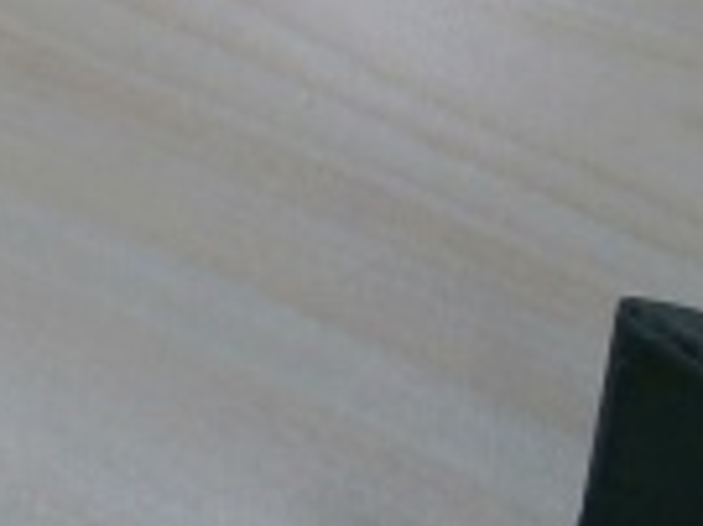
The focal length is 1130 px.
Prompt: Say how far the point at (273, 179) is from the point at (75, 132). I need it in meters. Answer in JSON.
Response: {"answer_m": 0.027}

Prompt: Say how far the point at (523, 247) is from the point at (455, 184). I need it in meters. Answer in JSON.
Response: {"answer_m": 0.012}

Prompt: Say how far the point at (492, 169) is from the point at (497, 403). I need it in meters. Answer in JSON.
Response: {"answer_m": 0.034}

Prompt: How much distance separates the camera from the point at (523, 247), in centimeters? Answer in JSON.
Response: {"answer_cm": 15.3}

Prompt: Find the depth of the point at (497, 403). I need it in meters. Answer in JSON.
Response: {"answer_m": 0.141}

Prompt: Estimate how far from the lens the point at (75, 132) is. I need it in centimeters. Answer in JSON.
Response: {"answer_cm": 14.8}

